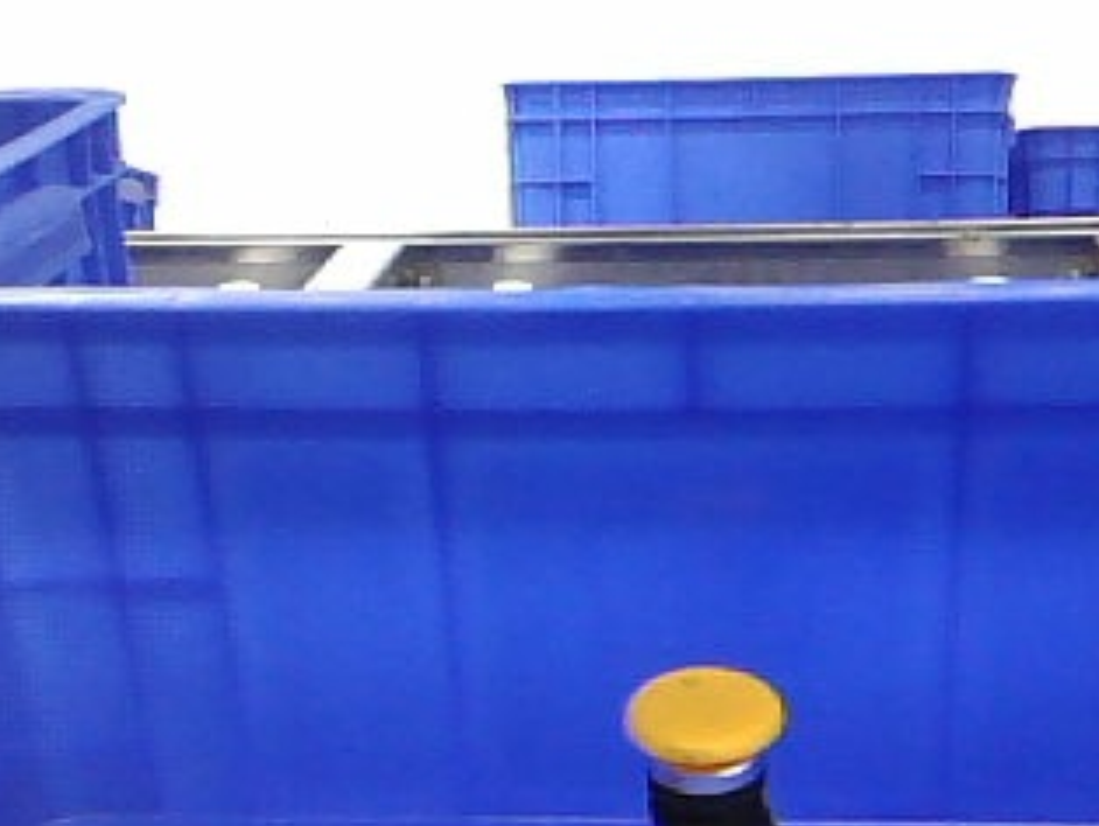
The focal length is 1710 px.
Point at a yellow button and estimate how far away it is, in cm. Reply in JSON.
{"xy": [701, 719], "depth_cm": 40.0}
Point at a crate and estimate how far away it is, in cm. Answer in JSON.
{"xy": [824, 148], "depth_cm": 129.1}
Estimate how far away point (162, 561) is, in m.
0.467
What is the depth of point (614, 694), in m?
0.473
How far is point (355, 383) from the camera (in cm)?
44.1
